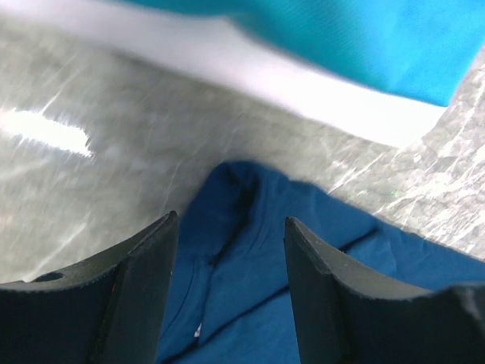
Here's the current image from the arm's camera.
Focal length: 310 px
depth at the blue cloth seen at (x=229, y=290): 8in
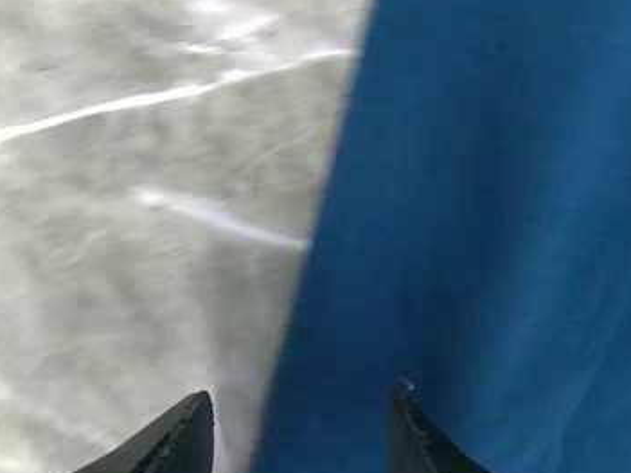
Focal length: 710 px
depth at the navy cloth seen at (x=601, y=229): 5in
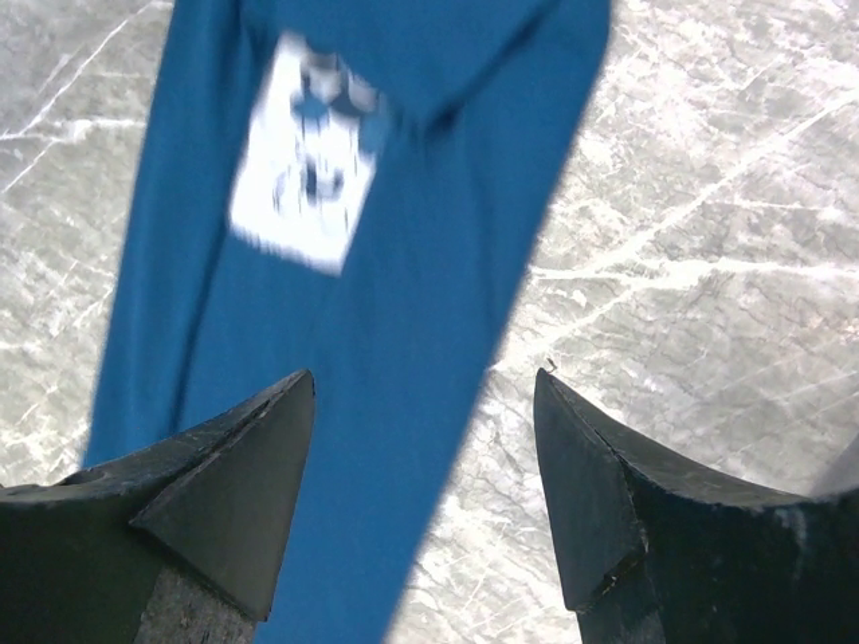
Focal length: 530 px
depth at the navy cloth seen at (x=487, y=79): 11in
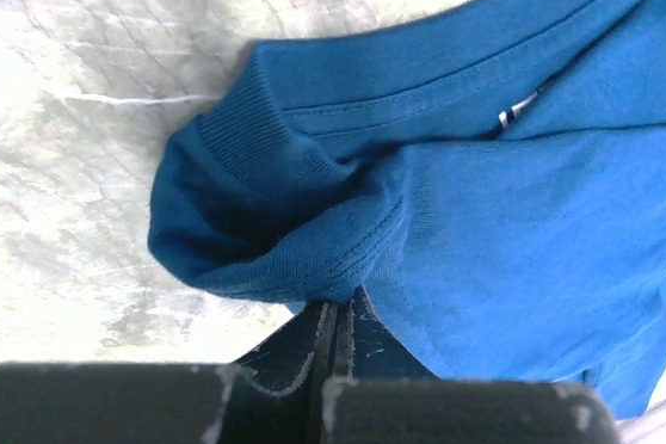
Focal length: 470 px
depth at the navy cloth seen at (x=549, y=246): 8in
